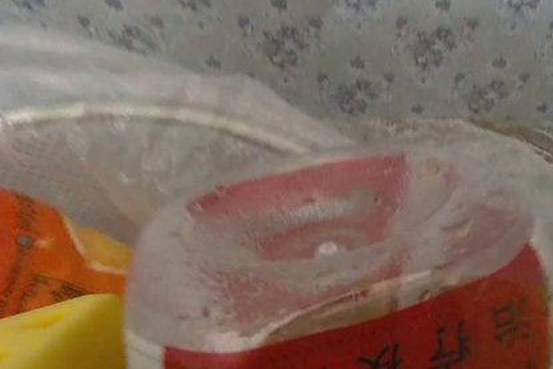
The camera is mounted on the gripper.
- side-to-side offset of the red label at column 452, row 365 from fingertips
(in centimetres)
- right 1.3 centimeters
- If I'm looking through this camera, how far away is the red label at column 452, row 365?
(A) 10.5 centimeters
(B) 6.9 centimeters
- B
